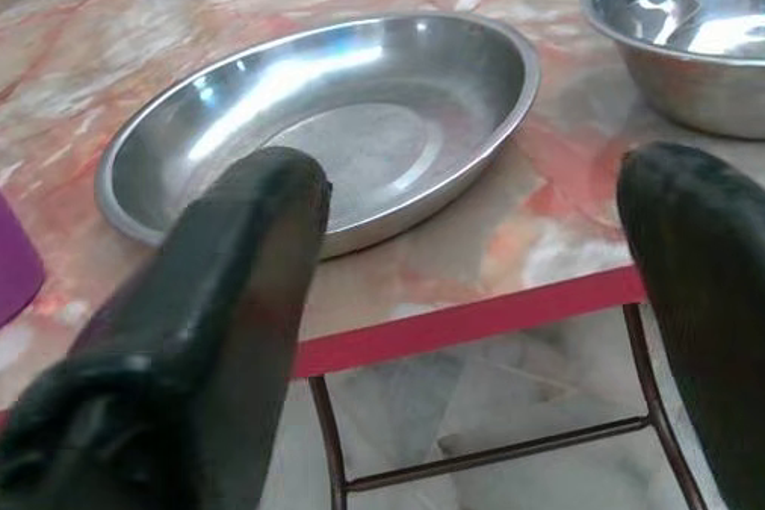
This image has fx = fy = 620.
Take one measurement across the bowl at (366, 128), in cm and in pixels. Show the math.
Actual size ≈ 17.9 cm
Opposite edges: (101, 209), (538, 77)
Size in pixels = sqrt((538 - 101)^2 + (209 - 77)^2) = 457 px
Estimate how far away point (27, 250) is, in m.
0.253
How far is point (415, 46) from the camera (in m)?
0.319
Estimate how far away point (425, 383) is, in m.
1.082
